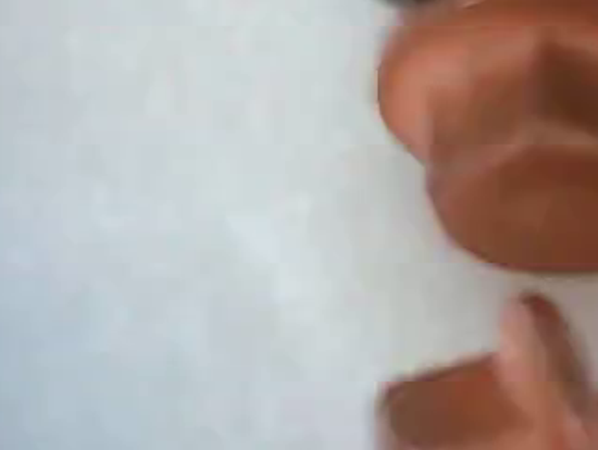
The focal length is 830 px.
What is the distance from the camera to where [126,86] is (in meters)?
0.10

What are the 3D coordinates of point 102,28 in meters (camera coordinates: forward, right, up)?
(0.093, -0.022, 0.022)

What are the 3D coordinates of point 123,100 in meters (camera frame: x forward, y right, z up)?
(0.099, -0.021, 0.015)

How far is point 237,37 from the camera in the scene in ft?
0.30

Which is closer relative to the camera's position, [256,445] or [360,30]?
[360,30]

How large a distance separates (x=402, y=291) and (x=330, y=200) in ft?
0.06

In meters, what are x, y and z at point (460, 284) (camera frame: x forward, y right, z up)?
(0.112, 0.022, -0.008)

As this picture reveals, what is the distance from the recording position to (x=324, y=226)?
10.8 centimetres

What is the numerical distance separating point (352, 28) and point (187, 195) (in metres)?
0.03

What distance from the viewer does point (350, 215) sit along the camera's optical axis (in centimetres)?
10.6

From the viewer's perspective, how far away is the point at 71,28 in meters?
0.09

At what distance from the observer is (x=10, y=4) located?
0.305ft

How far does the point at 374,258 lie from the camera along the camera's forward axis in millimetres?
110

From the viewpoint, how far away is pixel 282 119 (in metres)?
0.10

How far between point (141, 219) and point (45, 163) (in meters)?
0.01

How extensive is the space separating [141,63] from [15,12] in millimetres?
14

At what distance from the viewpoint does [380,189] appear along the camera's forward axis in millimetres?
103
